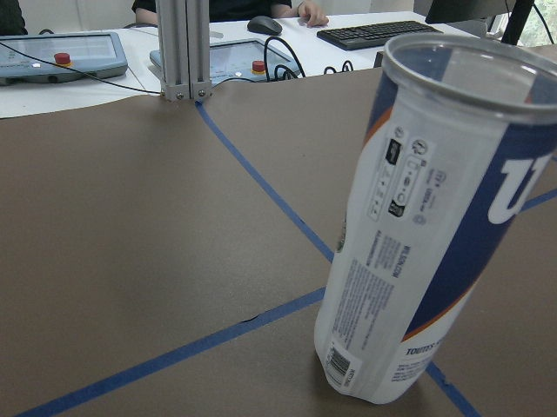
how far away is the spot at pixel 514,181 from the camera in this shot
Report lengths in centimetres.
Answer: 14.5 centimeters
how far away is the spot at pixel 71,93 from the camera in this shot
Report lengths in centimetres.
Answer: 78.9 centimeters
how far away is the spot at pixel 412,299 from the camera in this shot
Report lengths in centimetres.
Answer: 18.7 centimeters
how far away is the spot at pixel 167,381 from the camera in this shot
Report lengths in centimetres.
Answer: 26.5 centimeters
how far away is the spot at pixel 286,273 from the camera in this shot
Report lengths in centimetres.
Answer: 34.6 centimeters
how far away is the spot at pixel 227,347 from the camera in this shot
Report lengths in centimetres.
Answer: 28.7 centimeters
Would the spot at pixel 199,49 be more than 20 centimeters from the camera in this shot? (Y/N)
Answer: Y
